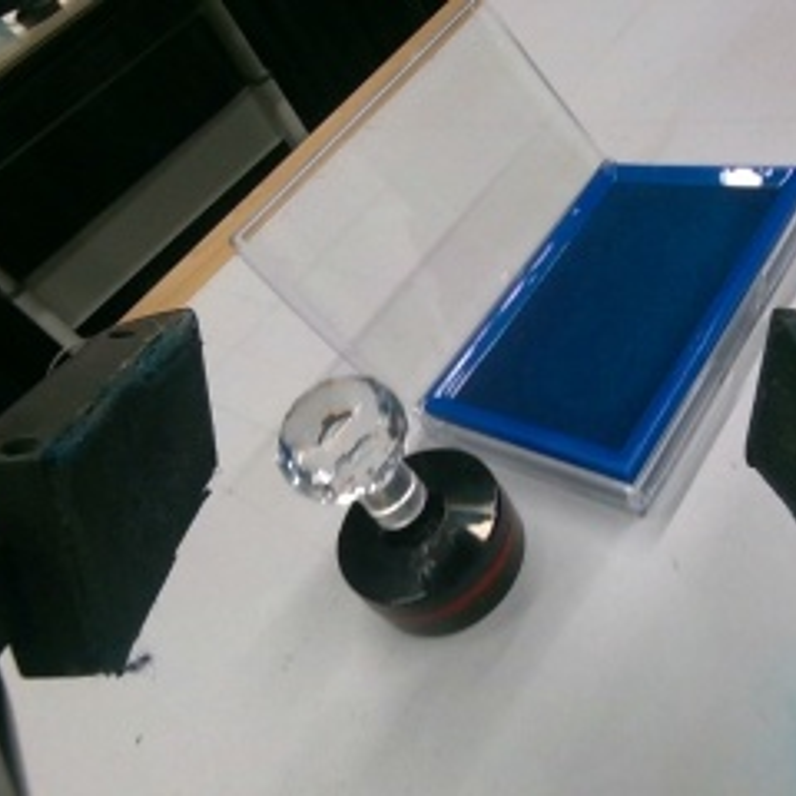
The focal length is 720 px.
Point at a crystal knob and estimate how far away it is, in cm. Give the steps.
Position in the image: (343, 465)
Opposite edges: (285, 416), (406, 464)
Span in the image = √((406 − 285)² + (464 − 416)²) = 130 px
Physical span ≈ 3.2 cm
Distance from the camera = focal length × physical span ÷ span in the image = 720 × 3.2 ÷ 130 = 17.7 cm
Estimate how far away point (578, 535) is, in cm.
20.8
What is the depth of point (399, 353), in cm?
25.9
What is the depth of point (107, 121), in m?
1.566
